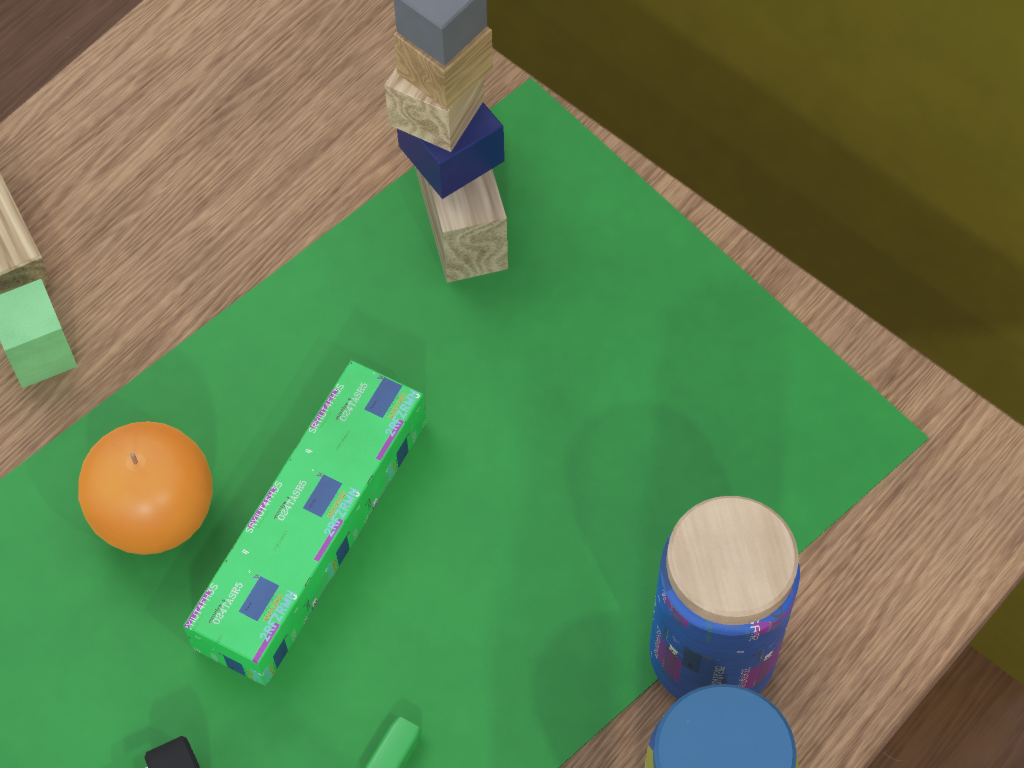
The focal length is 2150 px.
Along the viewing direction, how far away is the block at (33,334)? 119 cm.
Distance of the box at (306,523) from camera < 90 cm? Nope.
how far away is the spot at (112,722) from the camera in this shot 114 cm.
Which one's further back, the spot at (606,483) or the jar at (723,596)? The spot at (606,483).
